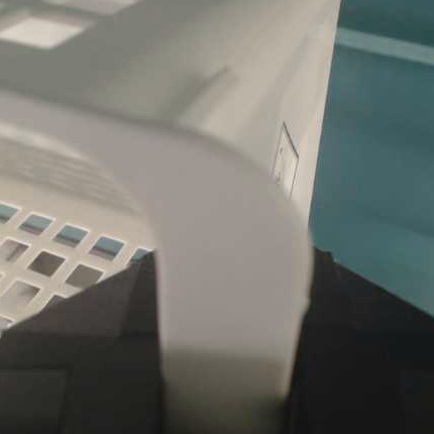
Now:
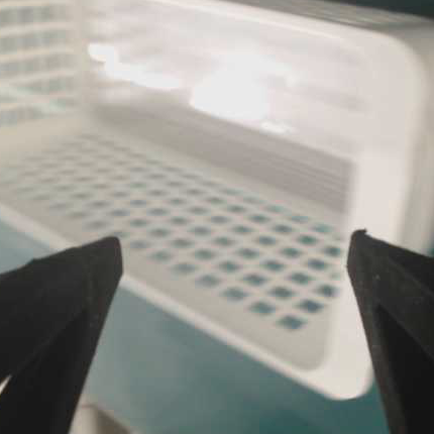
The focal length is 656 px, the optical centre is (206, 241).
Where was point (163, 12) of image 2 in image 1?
out of view
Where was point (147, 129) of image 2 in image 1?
out of view
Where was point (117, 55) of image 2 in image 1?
out of view
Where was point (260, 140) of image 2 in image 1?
out of view
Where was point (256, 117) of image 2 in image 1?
out of view
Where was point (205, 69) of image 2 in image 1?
out of view
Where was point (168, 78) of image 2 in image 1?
out of view
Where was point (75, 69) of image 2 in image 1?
out of view
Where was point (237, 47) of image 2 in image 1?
out of view
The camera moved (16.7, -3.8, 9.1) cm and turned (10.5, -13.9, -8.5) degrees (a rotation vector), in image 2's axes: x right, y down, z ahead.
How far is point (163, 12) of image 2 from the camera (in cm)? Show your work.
Same point in image 1: out of view, so can't triangulate
Estimated depth ~ 38.7 cm
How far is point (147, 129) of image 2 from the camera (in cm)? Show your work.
Same point in image 1: out of view, so can't triangulate
Estimated depth ~ 42.5 cm
